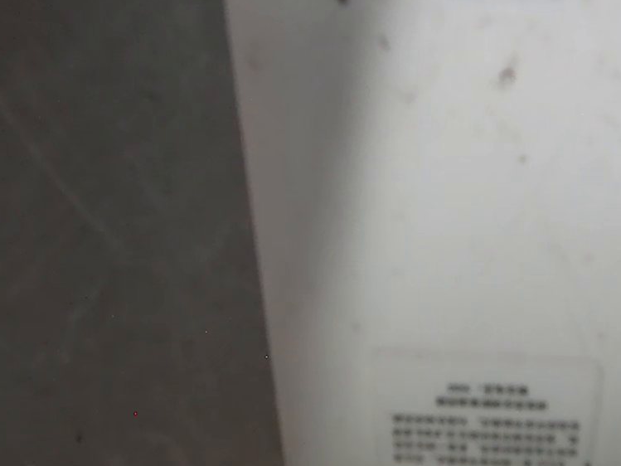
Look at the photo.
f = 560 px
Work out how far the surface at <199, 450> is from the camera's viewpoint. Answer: About 109 mm.
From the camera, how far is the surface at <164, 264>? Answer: About 96 mm.
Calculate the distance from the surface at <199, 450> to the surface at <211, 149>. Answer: About 52 mm.
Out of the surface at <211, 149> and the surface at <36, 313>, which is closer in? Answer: The surface at <211, 149>.
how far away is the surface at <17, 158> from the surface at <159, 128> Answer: About 23 mm.
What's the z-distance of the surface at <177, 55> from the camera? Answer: About 82 mm.
